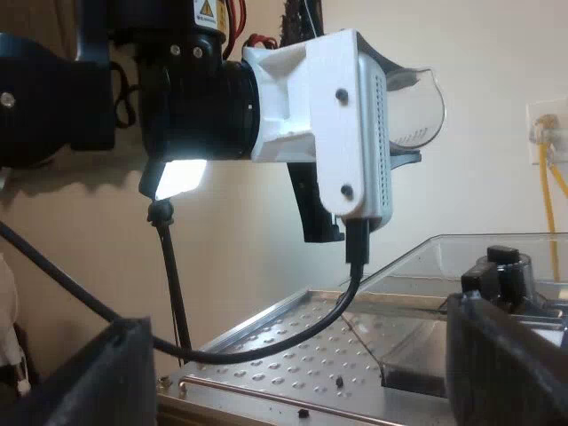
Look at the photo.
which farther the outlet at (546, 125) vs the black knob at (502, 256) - The outlet.
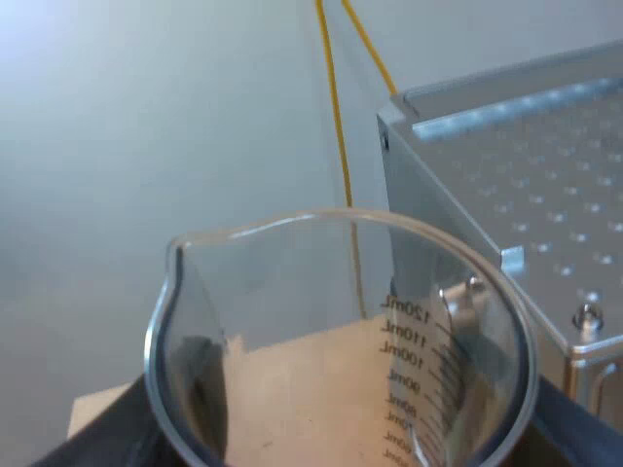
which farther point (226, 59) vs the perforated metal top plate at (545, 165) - Point (226, 59).
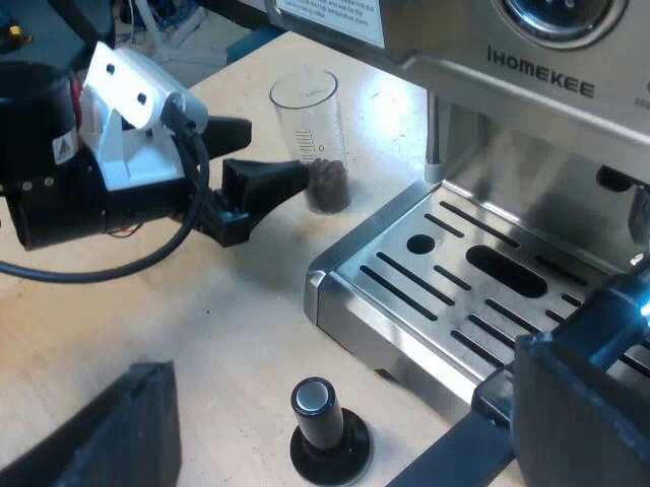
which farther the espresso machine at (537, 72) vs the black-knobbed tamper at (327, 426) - The black-knobbed tamper.
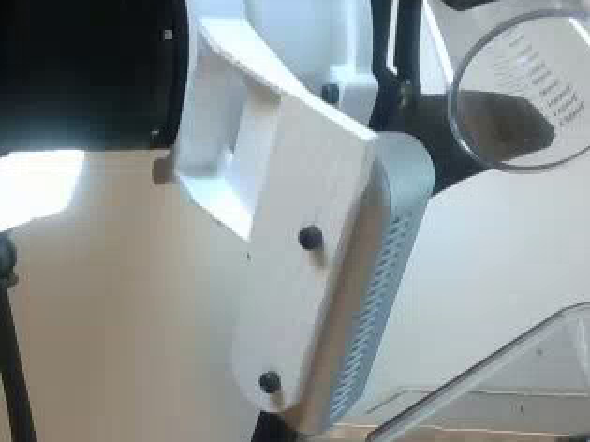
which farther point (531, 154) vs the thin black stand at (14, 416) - The thin black stand at (14, 416).
